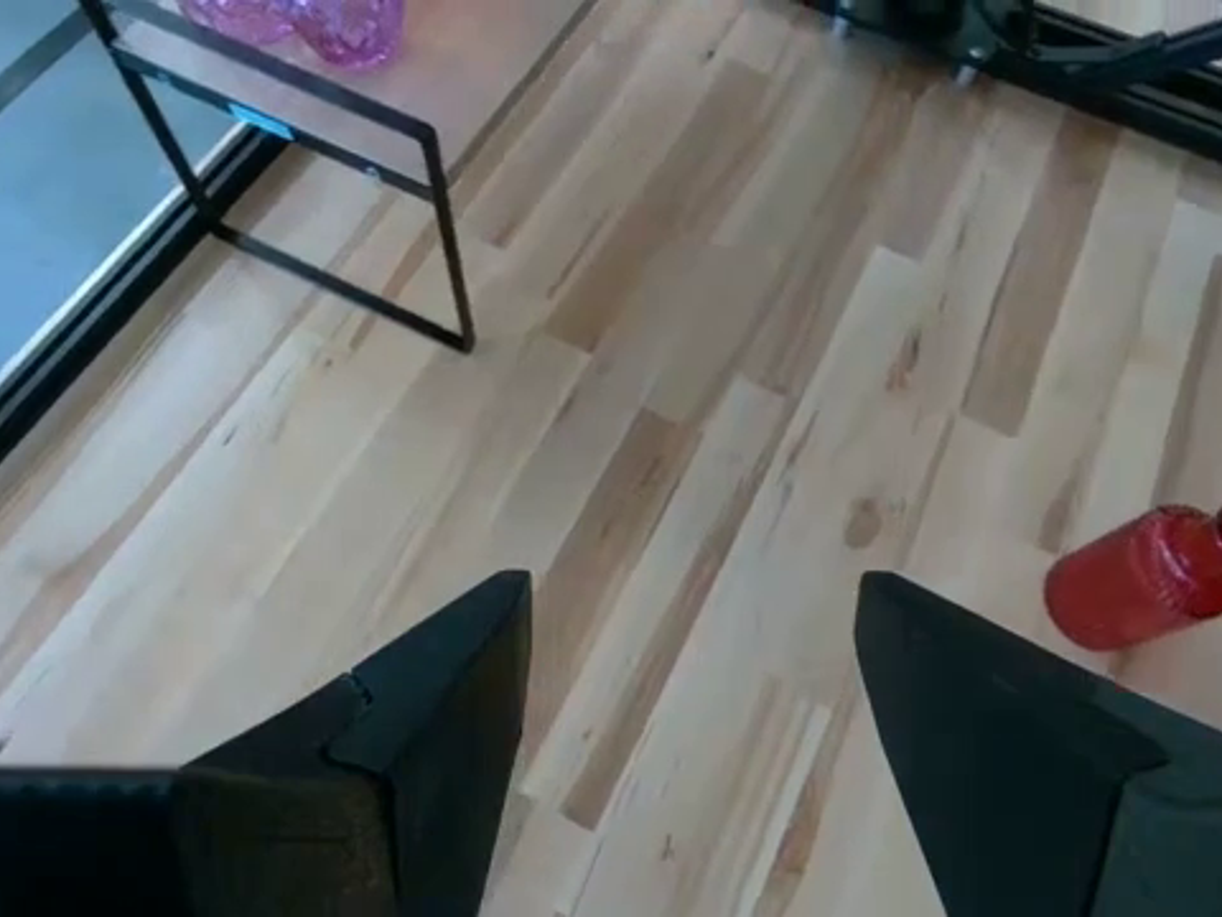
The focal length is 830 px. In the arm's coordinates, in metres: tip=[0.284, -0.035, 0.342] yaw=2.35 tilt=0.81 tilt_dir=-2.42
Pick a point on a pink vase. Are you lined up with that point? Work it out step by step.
Pink vase: pixel (362, 49)
Where the gripper would land if lowered vertically: (617, 805)
Offset right in the picture ≈ -0.136 m
Offset up in the picture ≈ 0.340 m
Picture right, in the arm's axes = (cos(yaw), sin(yaw)) = (cos(2.35), sin(2.35)) = (-0.703, 0.711)
Picture up, in the arm's axes = (-sin(yaw), cos(yaw)) = (-0.711, -0.703)
Move = offset right × picture right + offset up × picture up = -0.136 × (-0.703, 0.711) + 0.340 × (-0.711, -0.703) = (-0.146, -0.336) m
Goal = tip + move = (0.284, -0.035) + (-0.146, -0.336) = (0.138, -0.371) m
Distance to move = √((-0.146)² + (-0.336)²) = 0.366 m
Lined up (within 0.02 m)? 0.366 ≥ 0.02, so no
